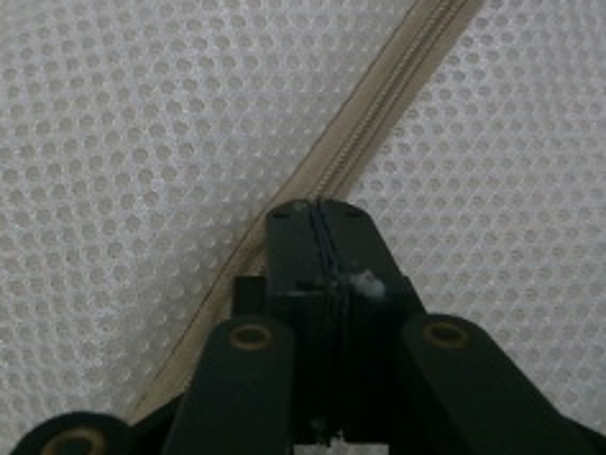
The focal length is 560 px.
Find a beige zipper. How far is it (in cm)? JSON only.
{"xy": [443, 8], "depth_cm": 13.5}
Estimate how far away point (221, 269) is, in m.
0.103
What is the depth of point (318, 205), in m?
0.099
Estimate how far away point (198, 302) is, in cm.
10.0
